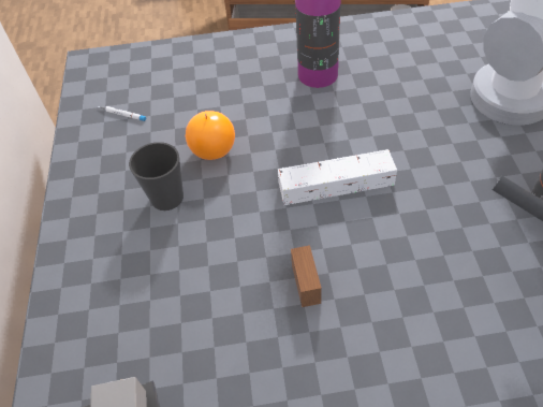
What is the true 3D distance from the block located at column 306, row 276 to the box located at column 336, row 177? Use metres. Round it. -> 0.18
What is the true 3D distance from the spot at column 265, row 24 to the spot at column 54, row 145? Use metres. Round it. -> 1.26
What is the true 3D distance from the spot at column 329, row 197 to the spot at column 128, row 51? Use metres. Round it. -> 0.55
What is the true 3D distance from the spot at column 500, row 100 to the spot at column 521, row 47? Use metres. Round it. -> 0.11
which one closer to camera, the spot at column 467, row 51 or the block located at column 306, row 276? -> block located at column 306, row 276
